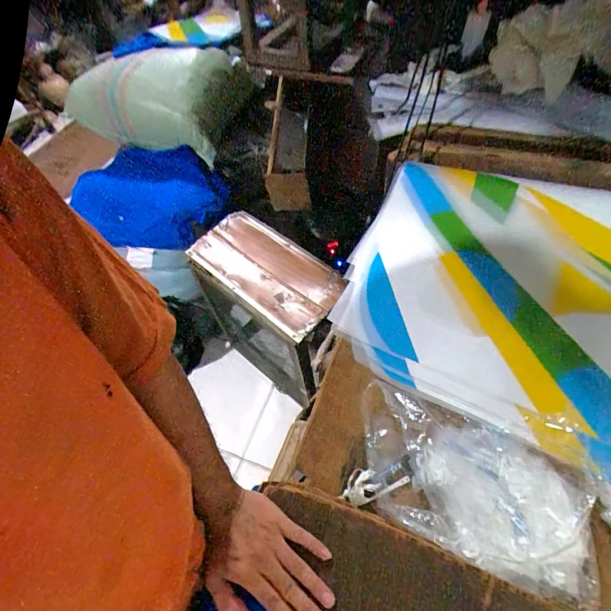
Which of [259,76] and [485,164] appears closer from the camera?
[485,164]

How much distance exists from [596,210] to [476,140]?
0.338 m

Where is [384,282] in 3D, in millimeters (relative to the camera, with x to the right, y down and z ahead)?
(144, -42, 666)

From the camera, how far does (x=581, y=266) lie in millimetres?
664

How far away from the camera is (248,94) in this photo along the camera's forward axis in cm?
131.3

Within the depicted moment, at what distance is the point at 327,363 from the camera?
2.081 feet

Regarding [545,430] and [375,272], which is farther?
[375,272]

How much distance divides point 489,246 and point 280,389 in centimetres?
97.4

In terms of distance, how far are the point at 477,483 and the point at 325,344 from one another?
346mm

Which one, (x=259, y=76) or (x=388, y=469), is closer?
(x=388, y=469)

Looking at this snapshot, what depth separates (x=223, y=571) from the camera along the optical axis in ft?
1.378

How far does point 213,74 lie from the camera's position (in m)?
1.192

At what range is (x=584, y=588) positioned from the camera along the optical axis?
436 millimetres

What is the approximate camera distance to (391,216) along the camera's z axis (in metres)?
0.744

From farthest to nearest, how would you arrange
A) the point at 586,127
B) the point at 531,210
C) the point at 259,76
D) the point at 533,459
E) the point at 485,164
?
the point at 259,76 > the point at 485,164 > the point at 586,127 > the point at 531,210 > the point at 533,459

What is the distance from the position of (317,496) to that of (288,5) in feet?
4.853

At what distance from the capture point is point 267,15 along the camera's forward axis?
54.33 inches

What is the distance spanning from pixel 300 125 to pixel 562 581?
1364 millimetres

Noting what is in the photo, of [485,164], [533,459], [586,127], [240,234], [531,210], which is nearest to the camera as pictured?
[533,459]

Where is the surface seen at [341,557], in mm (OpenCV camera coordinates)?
(44, 306, 443)

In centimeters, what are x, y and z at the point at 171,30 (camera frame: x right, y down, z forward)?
(-45.8, -93.7, 124.5)

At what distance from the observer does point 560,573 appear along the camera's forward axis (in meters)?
0.441

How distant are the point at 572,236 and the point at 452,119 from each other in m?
0.493
